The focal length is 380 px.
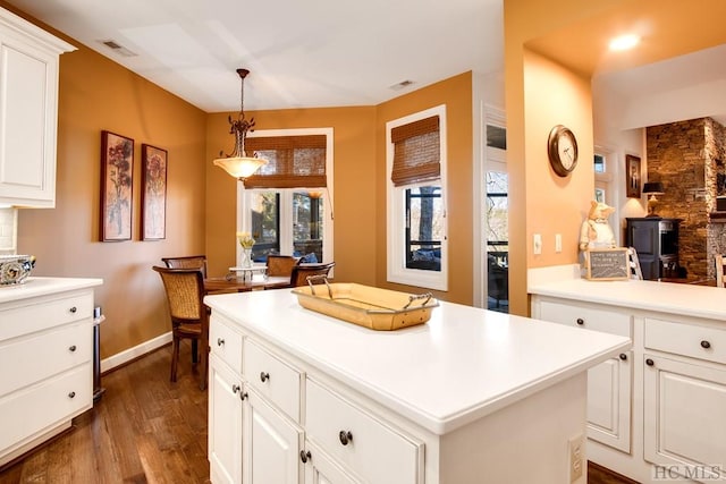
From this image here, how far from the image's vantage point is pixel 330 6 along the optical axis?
258 cm

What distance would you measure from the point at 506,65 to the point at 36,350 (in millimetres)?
3205

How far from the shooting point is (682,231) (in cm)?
651

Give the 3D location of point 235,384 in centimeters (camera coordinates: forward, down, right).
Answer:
(145, 55, -49)

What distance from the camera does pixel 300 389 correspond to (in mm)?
1047

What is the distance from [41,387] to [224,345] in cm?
136

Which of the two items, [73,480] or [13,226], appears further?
[13,226]

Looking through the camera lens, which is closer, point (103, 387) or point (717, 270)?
point (717, 270)

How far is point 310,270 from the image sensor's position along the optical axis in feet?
10.5

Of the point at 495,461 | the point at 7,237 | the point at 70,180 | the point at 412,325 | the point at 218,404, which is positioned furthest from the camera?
the point at 70,180

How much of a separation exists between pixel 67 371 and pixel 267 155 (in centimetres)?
306

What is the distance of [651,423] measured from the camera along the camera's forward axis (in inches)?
69.4

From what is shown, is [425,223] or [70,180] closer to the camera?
[70,180]

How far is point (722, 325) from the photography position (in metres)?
1.57

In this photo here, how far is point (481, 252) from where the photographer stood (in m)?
3.51

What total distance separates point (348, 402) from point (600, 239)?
241cm

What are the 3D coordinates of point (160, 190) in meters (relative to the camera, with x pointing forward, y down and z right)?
(3.98, -0.53, -2.12)

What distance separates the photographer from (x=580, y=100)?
8.91 ft

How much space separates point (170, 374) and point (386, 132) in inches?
129

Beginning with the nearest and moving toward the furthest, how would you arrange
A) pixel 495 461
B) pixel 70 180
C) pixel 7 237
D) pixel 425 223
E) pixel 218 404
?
pixel 495 461 < pixel 218 404 < pixel 7 237 < pixel 70 180 < pixel 425 223

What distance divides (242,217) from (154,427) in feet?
9.00

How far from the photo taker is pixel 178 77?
3725 millimetres

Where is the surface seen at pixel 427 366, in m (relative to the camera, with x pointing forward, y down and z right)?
(0.87, 0.28, 0.15)
